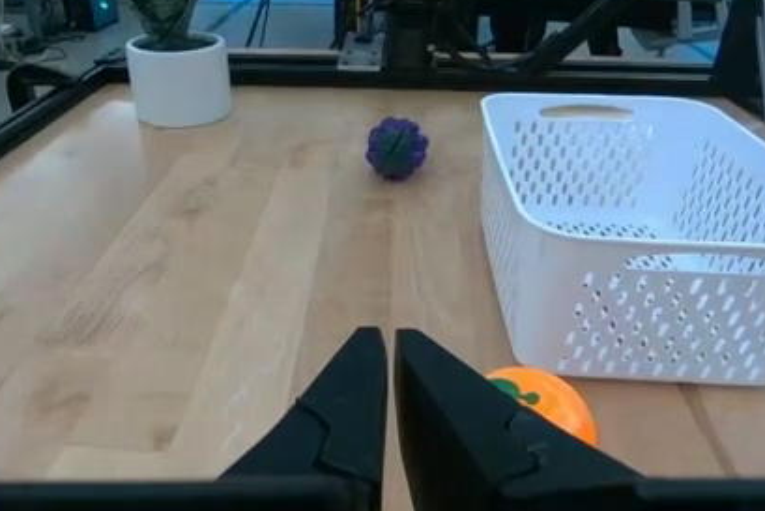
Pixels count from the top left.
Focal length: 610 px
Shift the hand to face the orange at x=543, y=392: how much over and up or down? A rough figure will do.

68 mm to the right and 73 mm down

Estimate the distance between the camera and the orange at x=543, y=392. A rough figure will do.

232 mm

